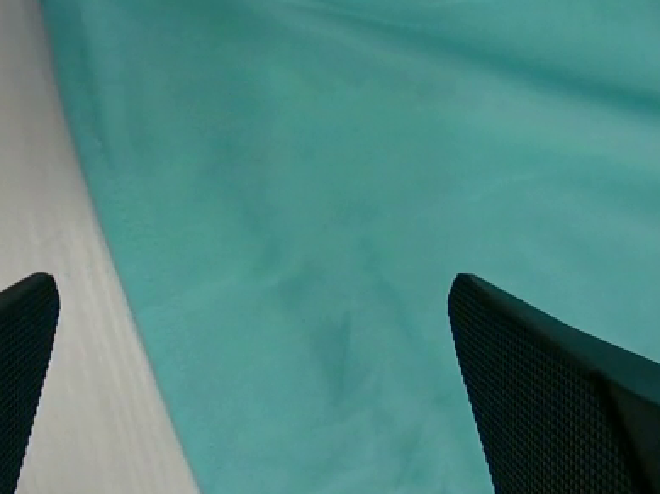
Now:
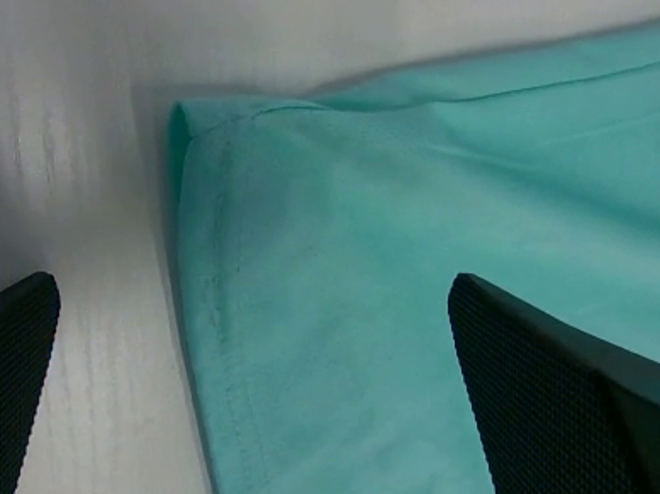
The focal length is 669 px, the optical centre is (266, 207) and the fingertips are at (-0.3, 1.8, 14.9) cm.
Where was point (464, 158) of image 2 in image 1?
[339, 17]
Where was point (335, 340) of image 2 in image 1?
[224, 179]
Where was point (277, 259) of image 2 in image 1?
[151, 102]
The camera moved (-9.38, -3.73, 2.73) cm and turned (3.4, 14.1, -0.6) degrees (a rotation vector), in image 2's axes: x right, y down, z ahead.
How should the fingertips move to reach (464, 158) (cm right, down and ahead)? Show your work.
Same point in image 1: (339, 17)
Lens distortion: small
Without the rotation = (339, 17) rotated by (-3.4, -14.1, 0.6) degrees = (175, 59)
Parallax in x = 175 - 464 = -289 px
Pixels from centre = 175 - 266 = -91 px
Depth = (focal length * move right - pixels from centre * move ahead) / parallax = (669 * (-9.38) - (-91) * 2.73) / (-289) = (-6275.22 - (-248.43)) / (-289) = -6026.79 / (-289) = 20.9 cm
Right of the camera = (x - centre x) * depth / focal length = (464 - 266) * 20.9 / 669 = 6.2 cm
Down from the camera = (y - centre y) * depth / focal length = (158 - 207) * 20.9 / 669 = -1.5 cm
From the fingertips = (right, down, depth) - fingertips = (6.2, -1.5, 20.9) - (-0.3, 1.8, 14.9) = (6.5, -3.3, 6.0) cm
Would closing now pinch that exact spot? no
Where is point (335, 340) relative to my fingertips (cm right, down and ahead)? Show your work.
Same point in image 1: (224, 179)
Lens distortion: small
Without the rotation = (224, 179) rotated by (-3.4, -14.1, 0.6) degrees = (53, 217)
Parallax in x = 53 - 335 = -282 px
Pixels from centre = 53 - 266 = -213 px
Depth = (focal length * move right - pixels from centre * move ahead) / parallax = (669 * (-9.38) - (-213) * 2.73) / (-282) = (-6275.22 - (-581.49)) / (-282) = -5693.73 / (-282) = 20.2 cm
Right of the camera = (x - centre x) * depth / focal length = (335 - 266) * 20.2 / 669 = 2.1 cm
Down from the camera = (y - centre y) * depth / focal length = (340 - 207) * 20.2 / 669 = 4.0 cm
From the fingertips = (right, down, depth) - fingertips = (2.1, 4.0, 20.2) - (-0.3, 1.8, 14.9) = (2.4, 2.2, 5.3) cm
Would closing now pinch that exact spot? no
